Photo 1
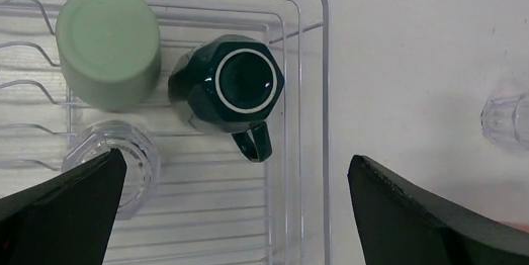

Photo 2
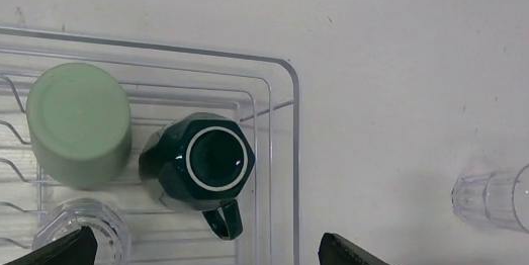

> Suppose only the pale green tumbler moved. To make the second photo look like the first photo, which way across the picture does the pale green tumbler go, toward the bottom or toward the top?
toward the top
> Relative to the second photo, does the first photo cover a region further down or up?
down
